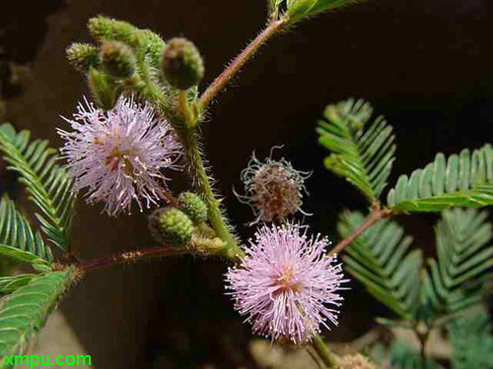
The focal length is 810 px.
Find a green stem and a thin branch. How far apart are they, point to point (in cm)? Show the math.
Green stem: pixel (197, 173), depth ≈ 13.5 cm
Thin branch: pixel (133, 257), depth ≈ 13.5 cm
Difference across the image ≈ 1.8 cm
Depth difference = 13.5 - 13.5 = 0.0 cm
Straight-line distance = √(difference across the image² + depth difference²) = √(1.8² + 0.0²) = 1.8 cm
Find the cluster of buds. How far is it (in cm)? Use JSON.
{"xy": [133, 60], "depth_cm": 12.0}
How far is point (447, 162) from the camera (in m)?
0.16
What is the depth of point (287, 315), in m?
0.14
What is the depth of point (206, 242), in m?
0.14
